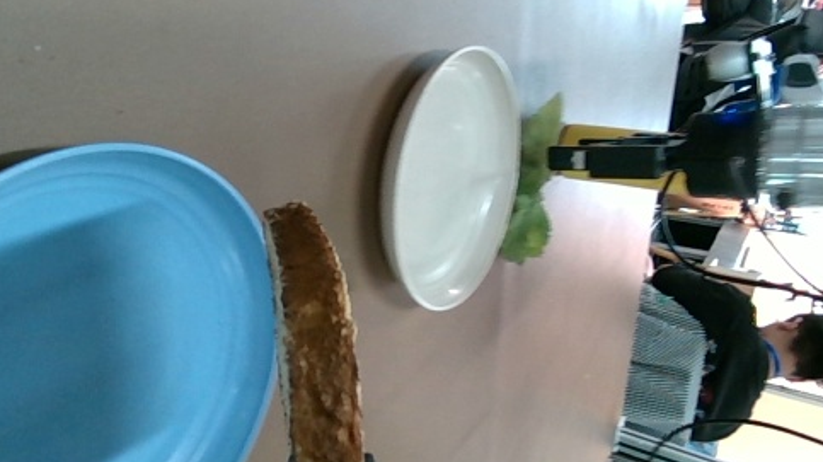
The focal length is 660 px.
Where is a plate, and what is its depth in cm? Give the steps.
Position in the image: (454, 149)
Endpoints: (435, 310), (464, 49)
Apparent size = sqrt((464 - 435)^2 + (310 - 49)^2) = 263 px
Actual size ≈ 20.3 cm
Distance from the camera = focal length * actual size / apparent size = 660 * 20.3 / 263 = 50.9 cm
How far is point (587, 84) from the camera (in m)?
0.832
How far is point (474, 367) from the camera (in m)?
0.691
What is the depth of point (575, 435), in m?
1.179
